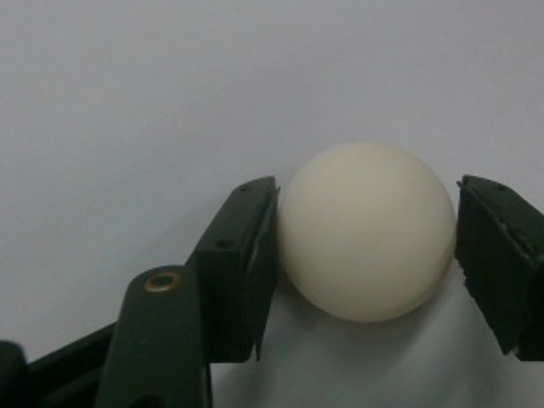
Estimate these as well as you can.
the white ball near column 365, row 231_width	3.4 cm
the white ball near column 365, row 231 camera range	7.4 cm
